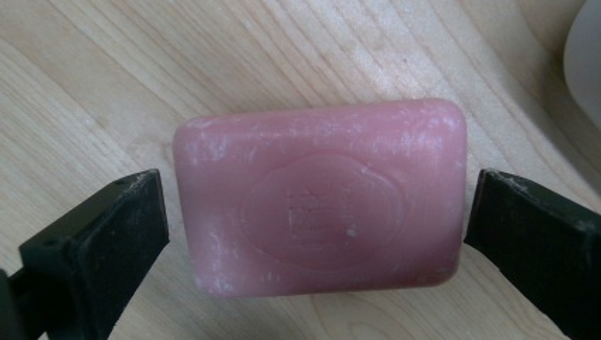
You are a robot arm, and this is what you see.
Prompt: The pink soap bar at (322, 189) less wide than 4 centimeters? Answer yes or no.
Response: No

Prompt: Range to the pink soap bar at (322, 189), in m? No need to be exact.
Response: I'd say 0.07 meters.

